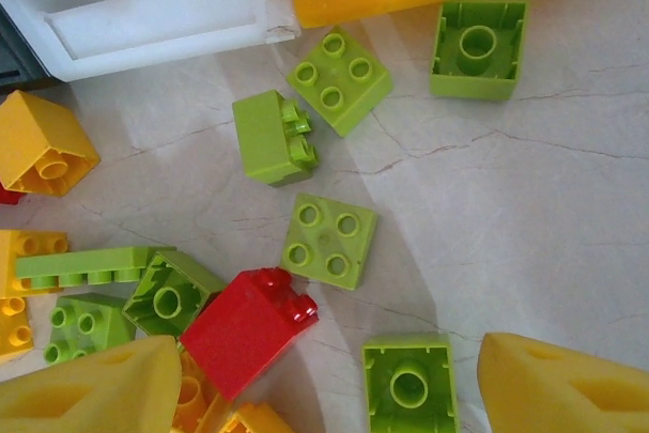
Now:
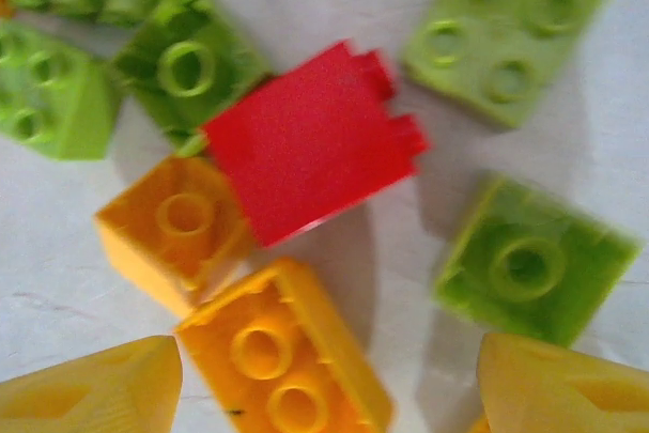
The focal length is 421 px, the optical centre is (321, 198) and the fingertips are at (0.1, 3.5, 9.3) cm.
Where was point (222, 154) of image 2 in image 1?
[196, 351]
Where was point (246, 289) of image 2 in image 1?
[223, 431]
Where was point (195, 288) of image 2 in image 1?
out of view
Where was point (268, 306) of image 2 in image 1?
out of view
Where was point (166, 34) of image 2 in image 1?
[152, 284]
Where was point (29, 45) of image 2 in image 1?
[76, 310]
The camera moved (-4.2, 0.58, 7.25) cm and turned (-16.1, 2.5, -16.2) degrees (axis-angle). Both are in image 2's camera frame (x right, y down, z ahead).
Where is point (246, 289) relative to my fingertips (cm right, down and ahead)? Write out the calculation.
Same point in image 1: (223, 431)
Lens distortion: small
Corrected for the turn = (223, 431) rotated by (16.1, -2.5, 16.2) degrees = (173, 263)
Parallax in x = 173 − 246 = -73 px
Pixels from centre = 173 − 321 = -148 px
Depth = (focal length × move right − pixels from centre × move ahead) ÷ parallax = (421 × (-4.2) − (-148) × 7.25) ÷ (-73) = (-1768.2 − (-1073)) ÷ (-73) = -695.2 ÷ (-73) = 9.5 cm
Right of the camera = (x − centre x) × depth ÷ focal length = (246 − 321) × 9.5 ÷ 421 = -1.7 cm
Down from the camera = (y − centre y) × depth ÷ focal length = (289 − 198) × 9.5 ÷ 421 = 2.1 cm
From the fingertips = (right, down, depth) − fingertips = (-1.7, 2.1, 9.5) − (0.1, 3.5, 9.3) = (-1.8, -1.4, 0.2) cm
Between the fingers? maybe
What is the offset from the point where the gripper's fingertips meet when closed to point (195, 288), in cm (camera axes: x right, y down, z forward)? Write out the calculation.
Same point in image 1: out of view, so can't triangulate
Estimated depth ≈ 10.1 cm
Right of the camera = (x − centre x) × depth ÷ focal length = (195 − 321) × 10.1 ÷ 421 = -3.0 cm
Down from the camera = (y − centre y) × depth ÷ focal length = (288 − 198) × 10.1 ÷ 421 = 2.2 cm
From the fingertips = (right, down, depth) − fingertips = (-3.0, 2.2, 10.1) − (0.1, 3.5, 9.3) = (-3.1, -1.3, 0.8) cm
Between the fingers? maybe
